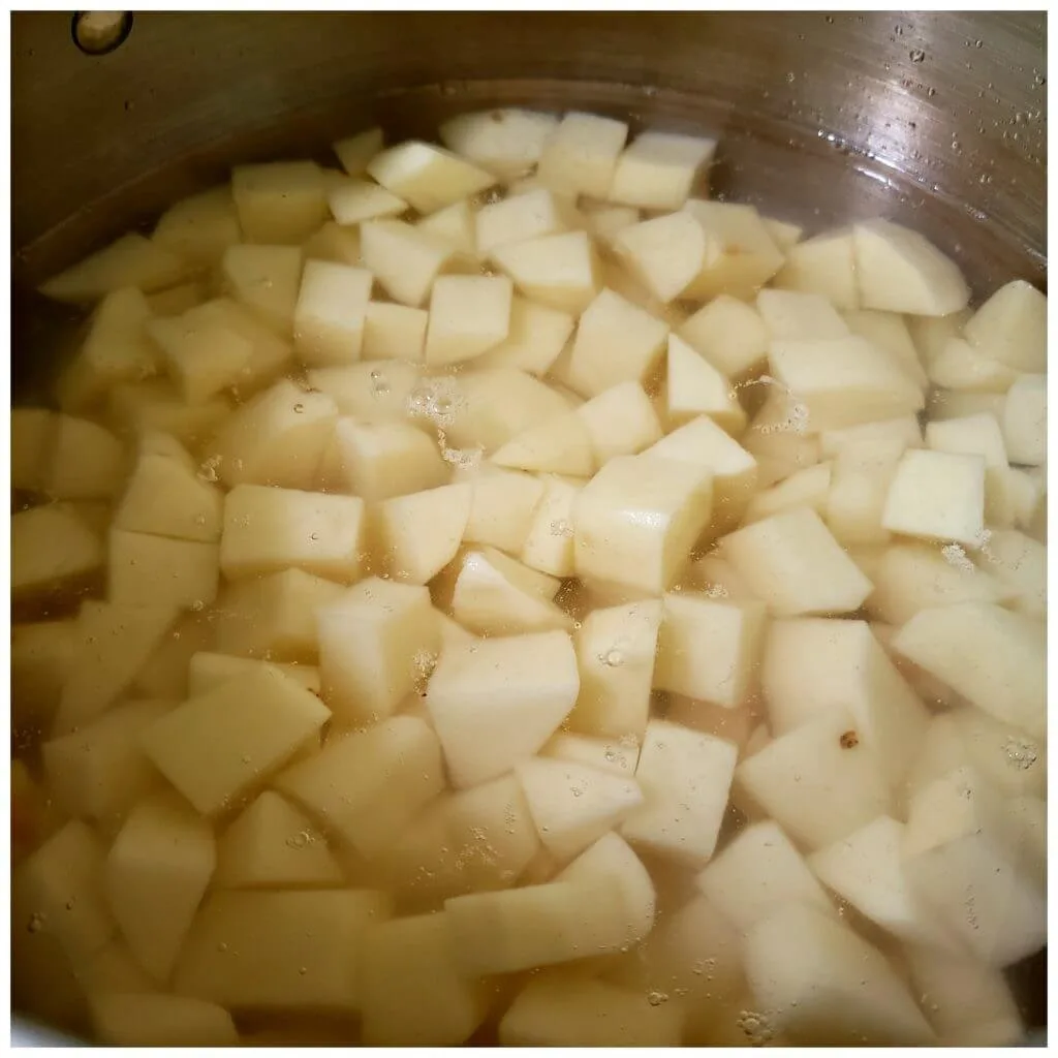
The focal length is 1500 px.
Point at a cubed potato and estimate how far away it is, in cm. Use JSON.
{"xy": [279, 951], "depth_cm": 25.7}
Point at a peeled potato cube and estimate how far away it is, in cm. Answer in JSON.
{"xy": [234, 738], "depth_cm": 26.7}
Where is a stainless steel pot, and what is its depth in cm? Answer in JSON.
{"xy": [671, 72], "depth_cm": 38.3}
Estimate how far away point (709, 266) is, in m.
0.332
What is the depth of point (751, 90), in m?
0.382
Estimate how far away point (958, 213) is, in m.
0.371
